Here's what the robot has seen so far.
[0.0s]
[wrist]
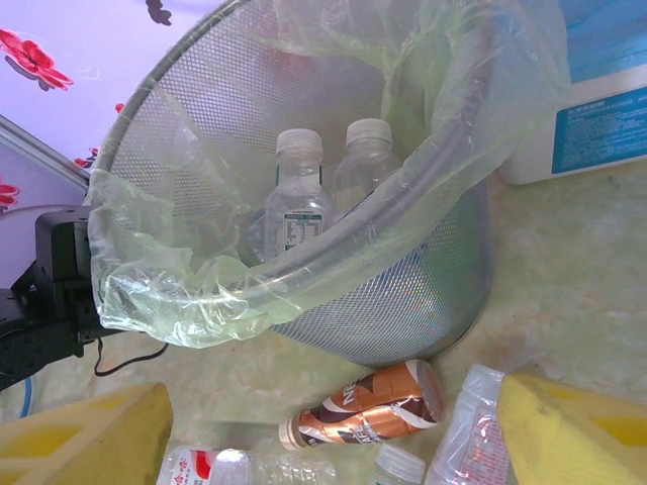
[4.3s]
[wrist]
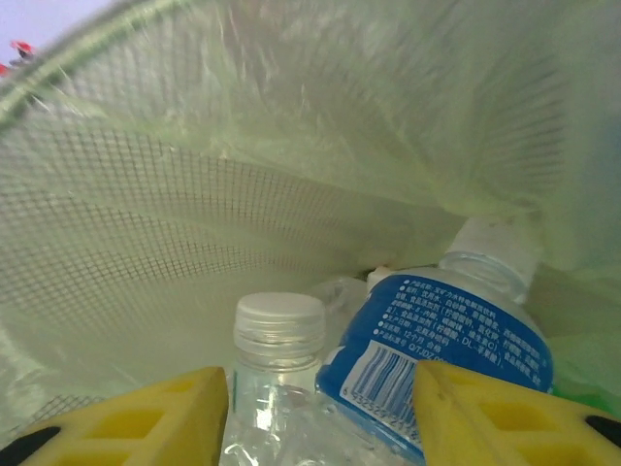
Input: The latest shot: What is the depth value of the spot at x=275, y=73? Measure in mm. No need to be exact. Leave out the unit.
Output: 101
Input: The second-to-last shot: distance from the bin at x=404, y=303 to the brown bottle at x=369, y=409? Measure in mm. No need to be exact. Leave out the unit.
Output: 135
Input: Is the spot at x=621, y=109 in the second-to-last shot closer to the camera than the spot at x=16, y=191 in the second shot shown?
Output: no
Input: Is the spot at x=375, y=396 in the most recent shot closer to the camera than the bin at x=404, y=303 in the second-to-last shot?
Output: yes
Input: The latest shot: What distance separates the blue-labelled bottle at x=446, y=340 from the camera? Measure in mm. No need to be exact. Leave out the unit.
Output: 112
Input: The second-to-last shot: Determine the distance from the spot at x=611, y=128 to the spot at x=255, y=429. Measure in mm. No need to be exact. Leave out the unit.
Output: 465
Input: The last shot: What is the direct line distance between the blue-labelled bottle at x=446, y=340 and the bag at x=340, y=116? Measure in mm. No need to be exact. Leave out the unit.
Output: 73
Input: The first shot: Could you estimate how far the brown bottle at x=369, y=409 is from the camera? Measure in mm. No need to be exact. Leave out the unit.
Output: 340
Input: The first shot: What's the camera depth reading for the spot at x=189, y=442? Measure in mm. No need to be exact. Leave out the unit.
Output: 466
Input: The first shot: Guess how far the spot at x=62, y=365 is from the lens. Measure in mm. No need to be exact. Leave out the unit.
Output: 627
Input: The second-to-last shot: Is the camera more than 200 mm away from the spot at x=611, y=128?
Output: yes
